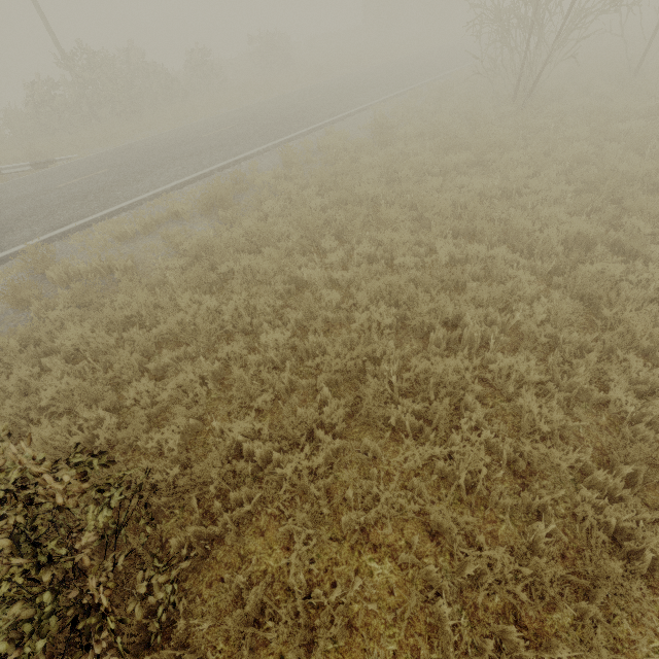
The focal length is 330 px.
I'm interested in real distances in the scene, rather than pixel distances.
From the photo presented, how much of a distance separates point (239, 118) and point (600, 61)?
1806cm

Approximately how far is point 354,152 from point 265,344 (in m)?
9.13

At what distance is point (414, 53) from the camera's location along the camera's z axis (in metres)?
26.8

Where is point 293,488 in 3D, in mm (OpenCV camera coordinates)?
(-384, 1721, 3564)

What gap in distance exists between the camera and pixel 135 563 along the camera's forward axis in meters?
3.44

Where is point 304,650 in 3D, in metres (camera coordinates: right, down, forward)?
(-0.21, 2.71, 2.79)

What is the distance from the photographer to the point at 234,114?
55.1ft

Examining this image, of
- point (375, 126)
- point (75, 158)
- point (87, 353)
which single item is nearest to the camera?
point (87, 353)

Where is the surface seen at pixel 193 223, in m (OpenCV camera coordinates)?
(-3.61, -2.79, 8.72)

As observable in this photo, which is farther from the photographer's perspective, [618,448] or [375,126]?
[375,126]

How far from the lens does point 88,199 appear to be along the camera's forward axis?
10.2 metres

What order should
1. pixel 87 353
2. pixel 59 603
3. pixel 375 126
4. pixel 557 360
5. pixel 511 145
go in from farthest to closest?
pixel 375 126 → pixel 511 145 → pixel 87 353 → pixel 557 360 → pixel 59 603

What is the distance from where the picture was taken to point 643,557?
2.83 metres

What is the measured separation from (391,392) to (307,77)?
26.4m

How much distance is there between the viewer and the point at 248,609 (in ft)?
9.43

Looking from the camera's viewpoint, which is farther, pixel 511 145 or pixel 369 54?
pixel 369 54

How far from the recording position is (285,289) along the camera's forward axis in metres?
6.26

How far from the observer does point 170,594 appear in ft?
10.2

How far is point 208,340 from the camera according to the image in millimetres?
5539

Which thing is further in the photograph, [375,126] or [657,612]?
[375,126]
